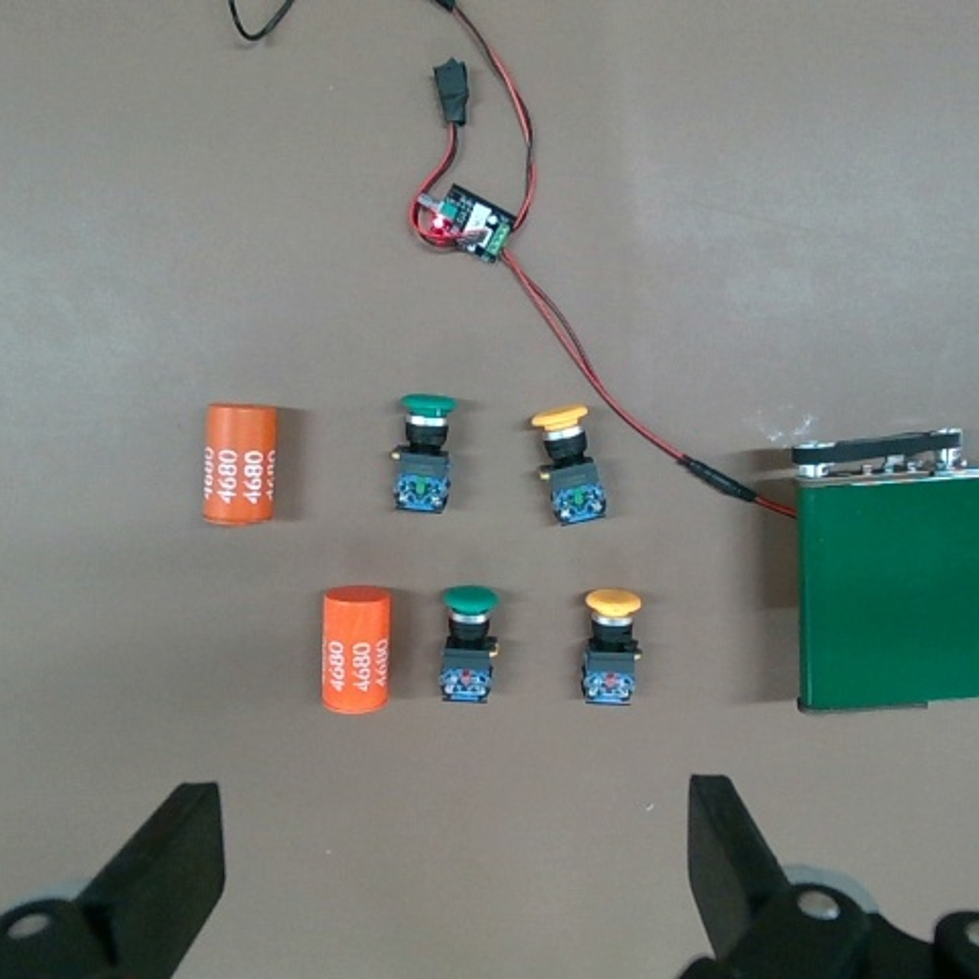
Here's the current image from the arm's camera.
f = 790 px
If the gripper sweeps from the far right of the camera view to the far left, does it pass the yellow button at pixel column 610, row 602 before or after passing its current position?
before

If a robot that mixes up left and right were told to grab the one on the left in this view, which of the orange cylinder at pixel column 355, row 610 or the yellow button at pixel column 610, row 602 would it grab?
the yellow button

